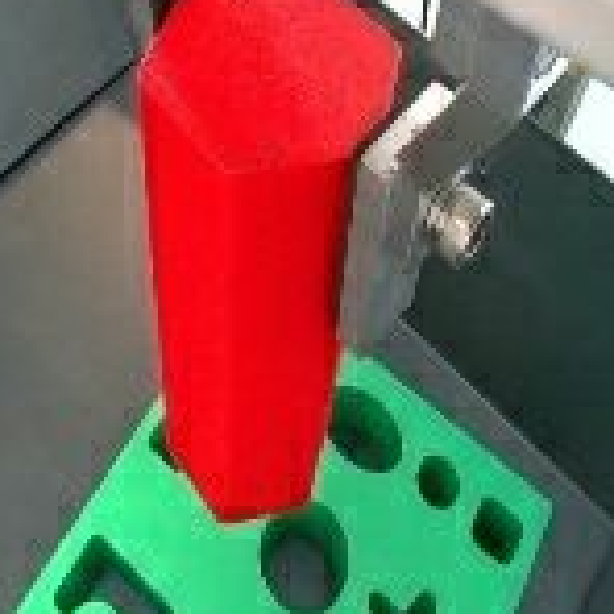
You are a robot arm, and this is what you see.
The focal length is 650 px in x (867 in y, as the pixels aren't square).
Please report the distance between the lens and the spot at column 118, row 329. Answer in a sentence.
It's 48.2 cm away.
what is distance of the spot at column 350, row 209 to the camera
Answer in a sentence.
It's roughly 12.8 cm from the lens.
How far do you reckon the spot at column 226, row 595 is from the spot at column 400, row 429? Answer in a sentence.
They're about 13.5 cm apart.
Need depth of the spot at column 400, row 429 from the camera. Tell me briefly.
Roughly 41.8 cm.
